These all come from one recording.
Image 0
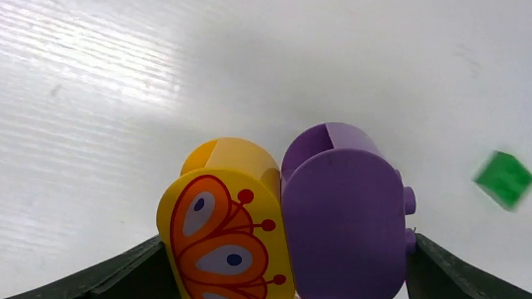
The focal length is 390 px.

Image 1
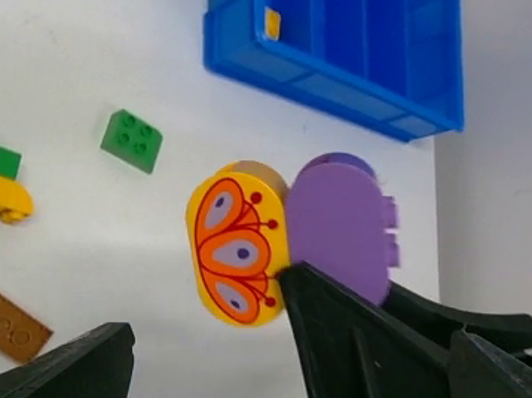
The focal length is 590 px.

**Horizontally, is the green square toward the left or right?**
left

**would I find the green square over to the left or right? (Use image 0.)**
right

